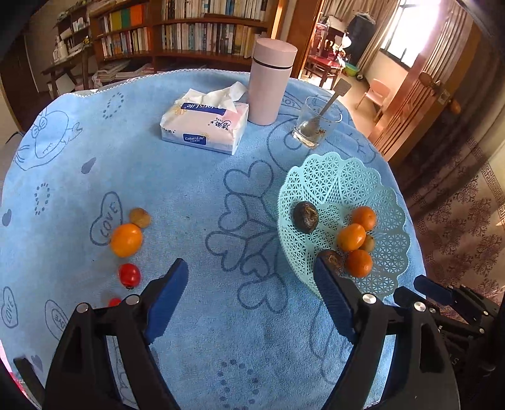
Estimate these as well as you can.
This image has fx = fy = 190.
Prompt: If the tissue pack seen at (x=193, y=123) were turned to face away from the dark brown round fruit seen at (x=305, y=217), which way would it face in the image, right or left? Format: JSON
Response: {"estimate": "left"}

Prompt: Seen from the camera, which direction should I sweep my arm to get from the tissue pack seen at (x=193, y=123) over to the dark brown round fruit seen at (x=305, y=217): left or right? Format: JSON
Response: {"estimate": "right"}

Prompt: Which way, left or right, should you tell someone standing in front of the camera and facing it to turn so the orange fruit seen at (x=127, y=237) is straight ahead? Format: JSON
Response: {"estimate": "right"}

